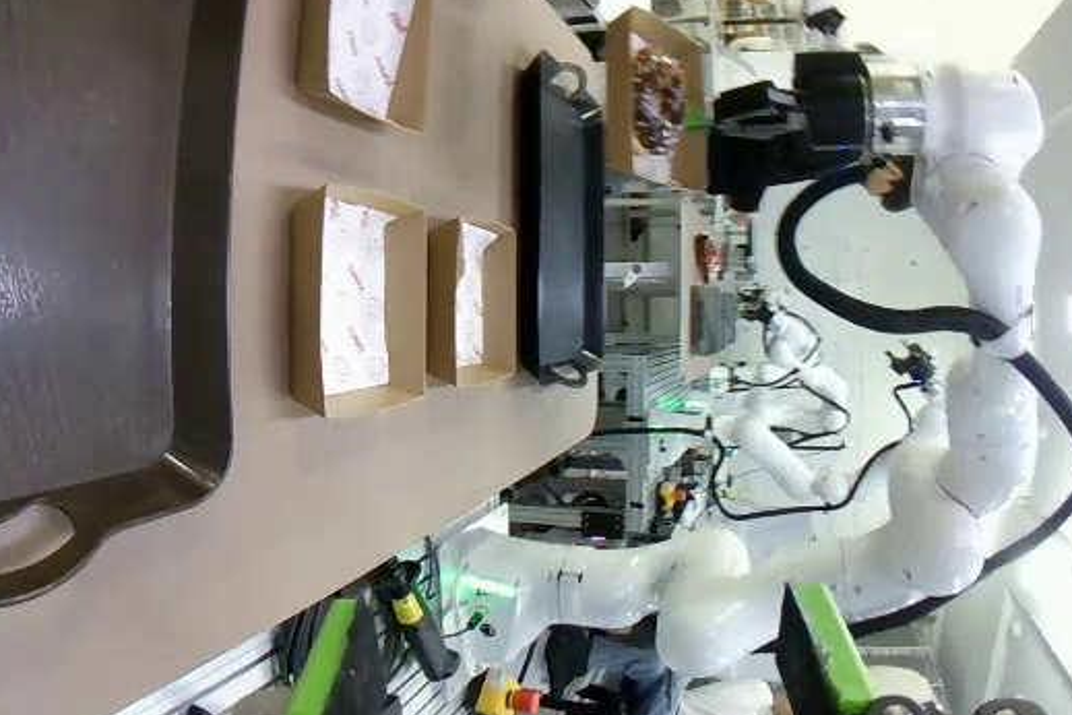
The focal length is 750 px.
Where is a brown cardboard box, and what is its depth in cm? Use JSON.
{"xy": [403, 236], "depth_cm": 55.8}
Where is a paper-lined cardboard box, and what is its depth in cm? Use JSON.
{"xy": [362, 15], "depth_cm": 49.9}
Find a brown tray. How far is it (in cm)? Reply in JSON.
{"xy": [73, 52], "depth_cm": 26.2}
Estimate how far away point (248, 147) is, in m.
0.396
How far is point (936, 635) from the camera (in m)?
4.846
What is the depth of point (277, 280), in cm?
43.1
